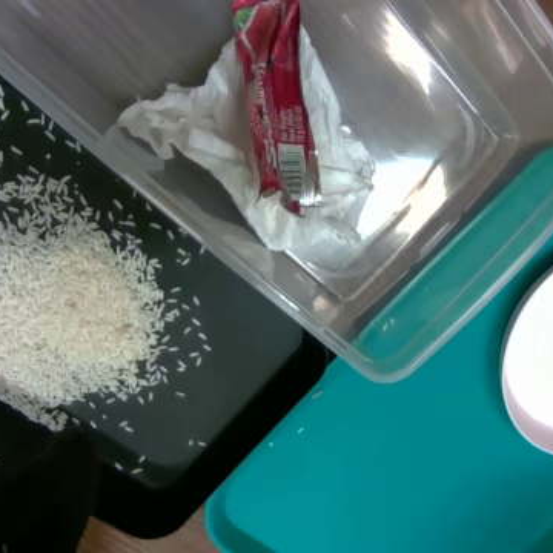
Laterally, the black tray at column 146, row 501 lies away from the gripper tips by 13.9 cm to the left.
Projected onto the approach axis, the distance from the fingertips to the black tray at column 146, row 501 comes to 18.0 cm.
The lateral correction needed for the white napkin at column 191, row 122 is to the left.
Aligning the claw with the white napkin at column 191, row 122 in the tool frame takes 7.8 cm to the left and 3.1 cm up.
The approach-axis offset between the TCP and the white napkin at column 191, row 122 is 20.2 cm.
